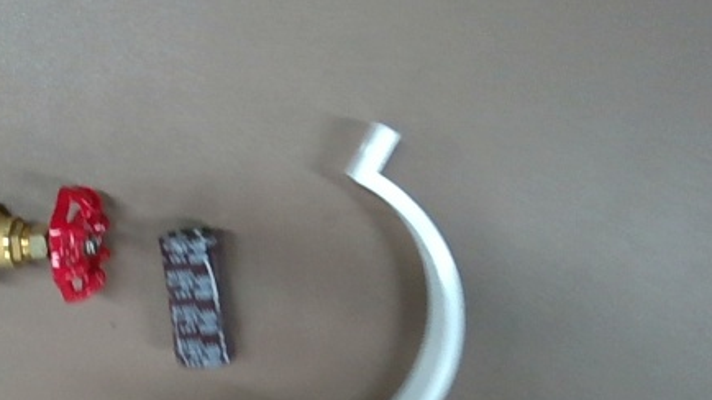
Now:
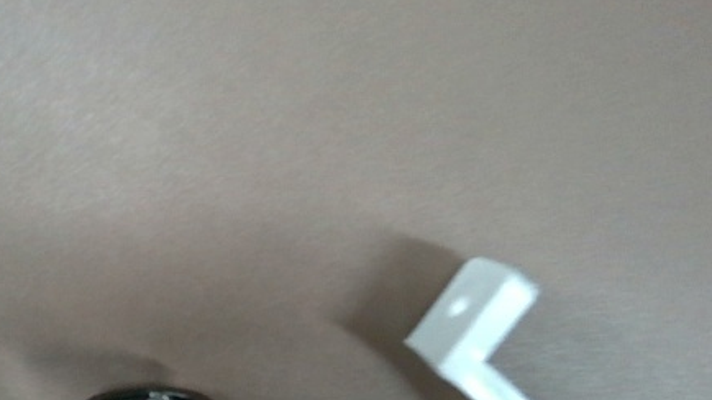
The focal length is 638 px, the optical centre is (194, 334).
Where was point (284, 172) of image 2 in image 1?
[270, 93]
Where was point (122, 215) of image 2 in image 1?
[190, 127]
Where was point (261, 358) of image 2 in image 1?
[270, 192]
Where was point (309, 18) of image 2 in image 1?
[272, 11]
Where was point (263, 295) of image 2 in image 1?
[267, 159]
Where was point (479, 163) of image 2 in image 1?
[370, 72]
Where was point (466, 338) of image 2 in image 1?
[365, 161]
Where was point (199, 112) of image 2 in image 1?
[223, 68]
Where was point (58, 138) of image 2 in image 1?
[153, 92]
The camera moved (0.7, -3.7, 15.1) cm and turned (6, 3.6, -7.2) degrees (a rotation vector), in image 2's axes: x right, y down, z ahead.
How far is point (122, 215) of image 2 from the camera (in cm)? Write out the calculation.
Match in image 1: (190, 127)
Lens distortion: small
Corrected for the turn = (190, 127) rotated by (-6, -3.6, 7.2) degrees = (172, 197)
Shift in x = 172 - 122 = 50 px
Pixels from centre = 172 - 194 = -22 px
Depth = (focal length * move right - pixels from centre * move ahead) / shift = (638 * 0.7 - (-22) * 15.1) / 50 = (446.6 - (-332.2)) / 50 = 778.8 / 50 = 15.6 cm
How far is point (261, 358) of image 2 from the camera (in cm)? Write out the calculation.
Match in image 1: (270, 192)
Lens distortion: small
Corrected for the turn = (270, 192) rotated by (-6, -3.6, 7.2) degrees = (241, 269)
Shift in y = 269 - 358 = -89 px
Pixels from centre = 269 - 334 = -65 px
Depth = (focal length * move down - pixels from centre * move ahead) / shift = (638 * (-3.7) - (-65) * 15.1) / (-89) = (-2360.6 - (-981.5)) / (-89) = -1379.1 / (-89) = 15.5 cm
